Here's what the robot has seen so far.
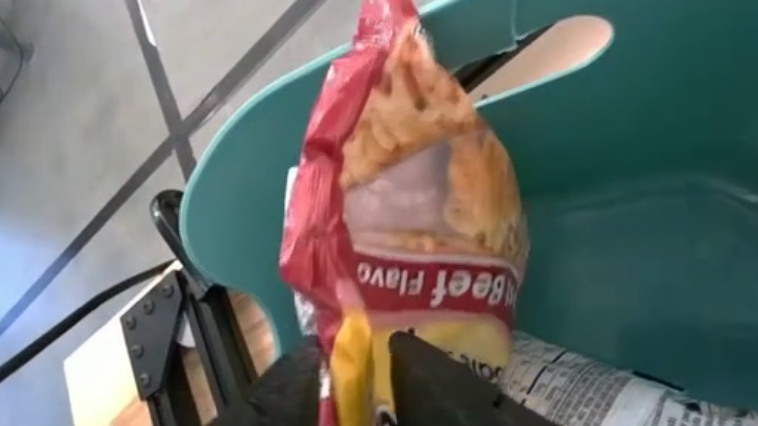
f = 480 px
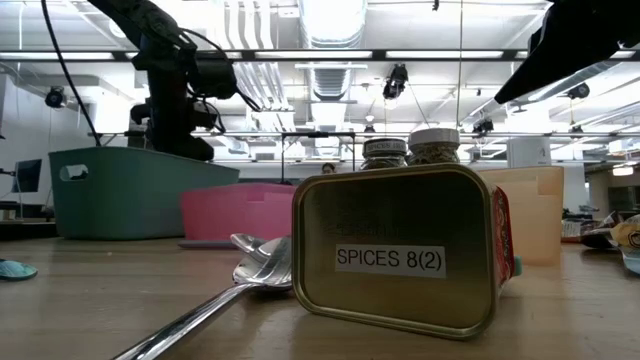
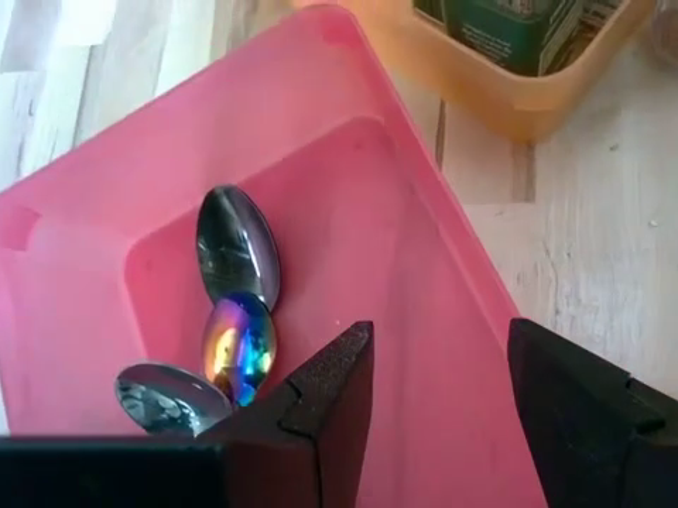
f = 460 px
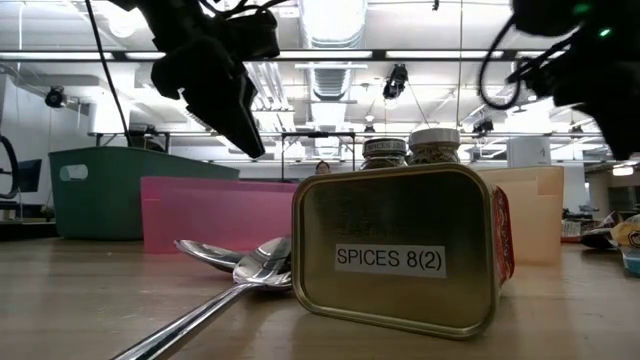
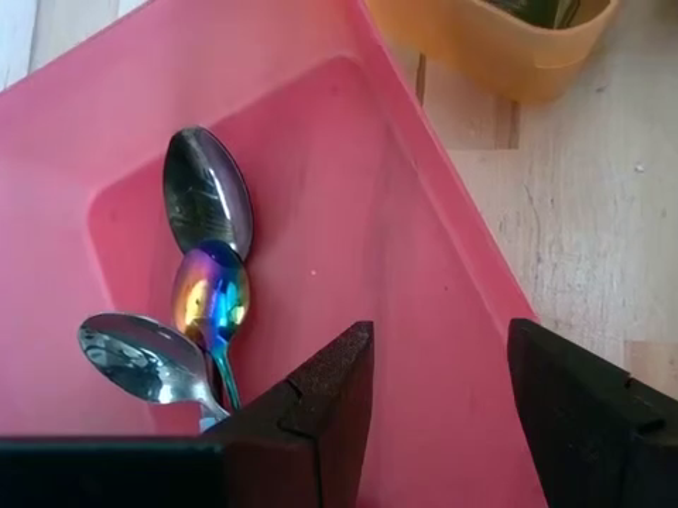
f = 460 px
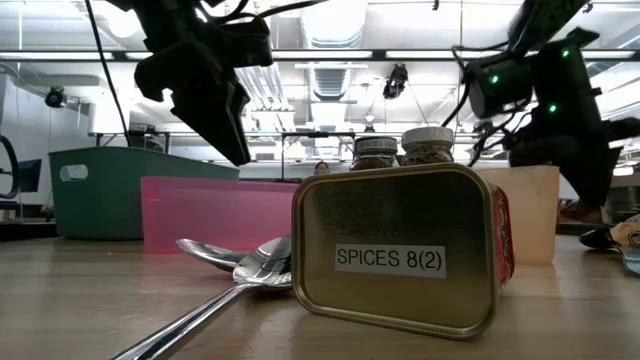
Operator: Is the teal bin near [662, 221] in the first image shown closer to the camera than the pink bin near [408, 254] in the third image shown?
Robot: Yes.
